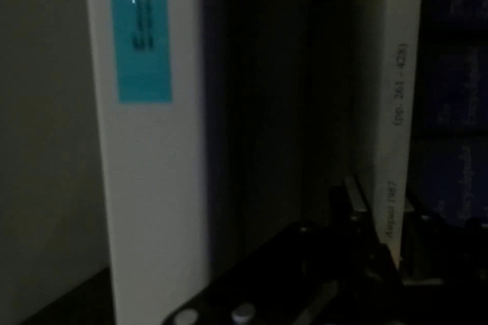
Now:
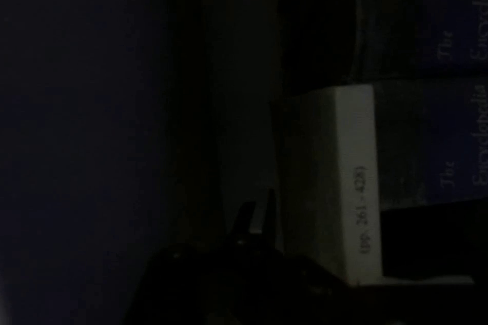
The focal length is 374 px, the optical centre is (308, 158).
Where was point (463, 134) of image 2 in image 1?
[452, 179]
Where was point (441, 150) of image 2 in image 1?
[435, 190]
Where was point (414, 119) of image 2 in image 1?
[417, 166]
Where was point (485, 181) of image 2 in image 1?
[466, 216]
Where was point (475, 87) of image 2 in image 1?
[463, 145]
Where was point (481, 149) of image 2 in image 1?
[465, 192]
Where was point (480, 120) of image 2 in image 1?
[465, 169]
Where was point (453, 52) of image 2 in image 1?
[449, 118]
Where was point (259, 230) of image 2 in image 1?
on the gripper
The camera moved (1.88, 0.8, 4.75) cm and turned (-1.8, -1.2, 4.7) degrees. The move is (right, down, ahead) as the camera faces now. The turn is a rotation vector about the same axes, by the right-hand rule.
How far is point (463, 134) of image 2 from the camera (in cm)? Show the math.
In image 1: (452, 179)
Lens distortion: small
With the camera's turn undone = (452, 179) rotated by (1.8, 1.2, -4.7) degrees = (462, 155)
Disparity in y = 155 - 134 = 21 px
Pixels from centre = 155 - 158 = -3 px
Depth = (focal length × move down - pixels from centre × move ahead) / disparity = (374 × 0.8 - (-3) × 4.75) / 21 = (299.2 - (-14.25)) / 21 = 313.45 / 21 = 14.9 cm
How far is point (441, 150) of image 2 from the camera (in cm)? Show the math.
In image 1: (435, 190)
Lens distortion: small
With the camera's turn undone = (435, 190) rotated by (1.8, 1.2, -4.7) degrees = (445, 168)
Disparity in y = 168 - 150 = 18 px
Pixels from centre = 168 - 158 = 10 px
Depth = (focal length × move down - pixels from centre × move ahead) / disparity = (374 × 0.8 - 10 × 4.75) / 18 = (299.2 - 47.5) / 18 = 251.7 / 18 = 14.0 cm
